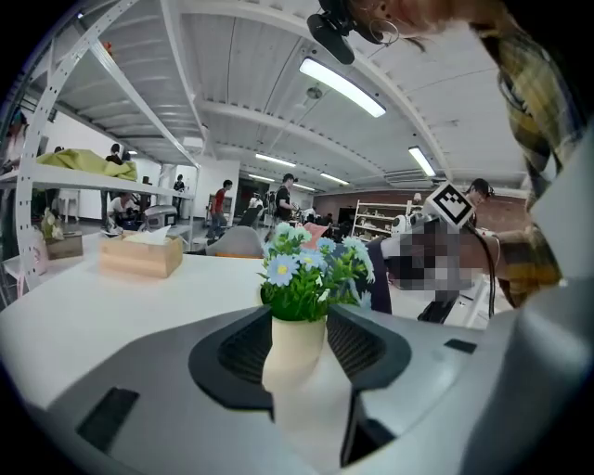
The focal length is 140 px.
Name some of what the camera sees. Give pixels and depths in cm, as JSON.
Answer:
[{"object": "cream flower pot", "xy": [295, 351], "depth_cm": 14.5}]

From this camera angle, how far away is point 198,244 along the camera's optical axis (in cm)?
173.6

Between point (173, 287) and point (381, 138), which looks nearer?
point (173, 287)

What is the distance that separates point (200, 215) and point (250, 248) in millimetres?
5071

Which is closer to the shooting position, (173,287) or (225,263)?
(173,287)

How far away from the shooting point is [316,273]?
151mm

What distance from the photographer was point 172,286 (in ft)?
0.796

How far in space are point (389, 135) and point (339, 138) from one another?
1.098m

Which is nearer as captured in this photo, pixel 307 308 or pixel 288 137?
pixel 307 308

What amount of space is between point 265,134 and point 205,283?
12.955 feet

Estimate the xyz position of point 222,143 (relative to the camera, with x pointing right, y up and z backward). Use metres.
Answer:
(-2.460, 2.980, -3.643)

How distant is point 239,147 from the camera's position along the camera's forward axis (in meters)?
3.868

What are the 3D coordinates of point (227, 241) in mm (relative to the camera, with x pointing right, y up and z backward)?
(-585, -36, -1068)

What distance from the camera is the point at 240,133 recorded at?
3042mm

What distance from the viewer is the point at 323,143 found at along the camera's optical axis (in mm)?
2879

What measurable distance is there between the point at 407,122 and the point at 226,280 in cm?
312.8

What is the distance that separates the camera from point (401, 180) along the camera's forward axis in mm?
3558

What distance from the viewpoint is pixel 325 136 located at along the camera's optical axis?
2.822 metres
